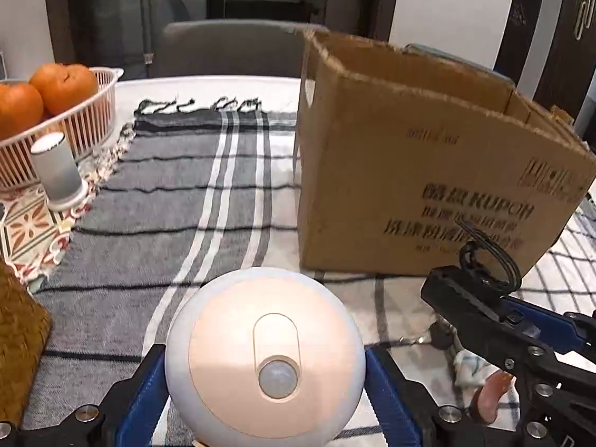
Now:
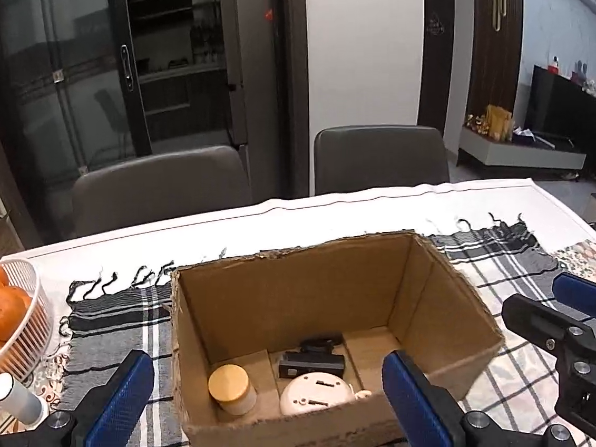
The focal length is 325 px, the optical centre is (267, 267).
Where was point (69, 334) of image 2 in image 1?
[132, 134]
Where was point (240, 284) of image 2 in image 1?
[361, 68]
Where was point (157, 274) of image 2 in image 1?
[240, 104]
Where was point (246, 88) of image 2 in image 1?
[327, 16]
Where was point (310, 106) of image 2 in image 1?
[388, 44]
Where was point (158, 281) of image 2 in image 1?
[241, 108]
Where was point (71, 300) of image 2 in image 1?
[140, 112]
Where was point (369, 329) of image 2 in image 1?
hidden
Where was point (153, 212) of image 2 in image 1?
[237, 67]
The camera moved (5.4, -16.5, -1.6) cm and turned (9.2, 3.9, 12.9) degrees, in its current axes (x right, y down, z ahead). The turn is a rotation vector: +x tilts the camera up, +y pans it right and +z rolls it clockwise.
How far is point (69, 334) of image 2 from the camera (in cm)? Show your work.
In image 1: (132, 134)
Lens distortion: too large to triangulate
Depth ~ 40.3 cm
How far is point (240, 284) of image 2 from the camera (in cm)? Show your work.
In image 1: (361, 68)
Lens distortion: too large to triangulate
Depth ~ 29.0 cm
